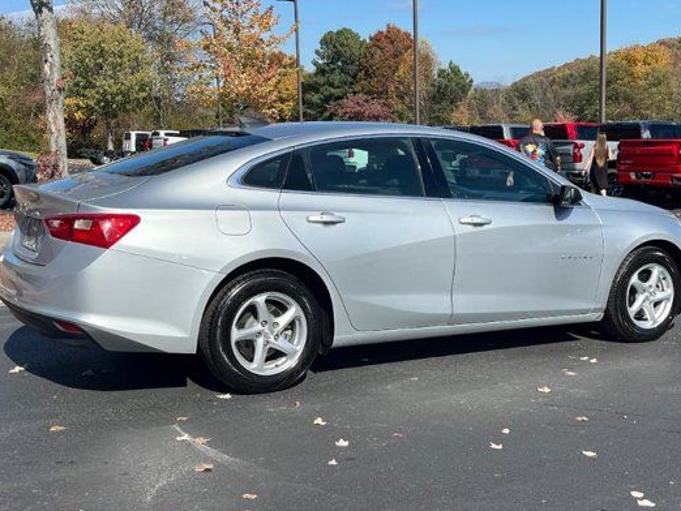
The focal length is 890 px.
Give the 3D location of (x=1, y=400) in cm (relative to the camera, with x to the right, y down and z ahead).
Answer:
(-199, 86, 524)

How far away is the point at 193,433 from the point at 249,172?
5.15 feet

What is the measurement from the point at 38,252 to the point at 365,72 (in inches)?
2294

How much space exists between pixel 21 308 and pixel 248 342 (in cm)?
134

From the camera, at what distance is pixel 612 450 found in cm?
443

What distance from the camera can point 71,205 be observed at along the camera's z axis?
16.3 feet

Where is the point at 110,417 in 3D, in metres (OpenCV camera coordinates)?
(-1.27, 0.90, 4.92)

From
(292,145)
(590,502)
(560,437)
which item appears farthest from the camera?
(292,145)

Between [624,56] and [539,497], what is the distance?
61326 millimetres

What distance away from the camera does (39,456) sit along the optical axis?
171 inches

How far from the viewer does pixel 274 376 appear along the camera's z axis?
5.29m

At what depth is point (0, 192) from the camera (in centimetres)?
1578

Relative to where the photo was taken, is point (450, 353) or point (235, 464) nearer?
point (235, 464)

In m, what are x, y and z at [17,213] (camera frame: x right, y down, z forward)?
(-2.00, -0.26, 5.52)

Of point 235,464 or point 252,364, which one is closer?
point 235,464

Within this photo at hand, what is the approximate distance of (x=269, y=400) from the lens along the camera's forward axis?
17.1ft

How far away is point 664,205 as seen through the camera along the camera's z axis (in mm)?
17970

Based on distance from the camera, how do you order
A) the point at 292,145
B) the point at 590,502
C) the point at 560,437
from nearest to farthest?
1. the point at 590,502
2. the point at 560,437
3. the point at 292,145

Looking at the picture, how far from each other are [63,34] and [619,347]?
45145 millimetres

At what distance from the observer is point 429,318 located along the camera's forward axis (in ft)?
18.6

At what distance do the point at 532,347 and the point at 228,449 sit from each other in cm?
288

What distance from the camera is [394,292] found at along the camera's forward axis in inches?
218

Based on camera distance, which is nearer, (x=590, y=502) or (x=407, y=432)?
(x=590, y=502)
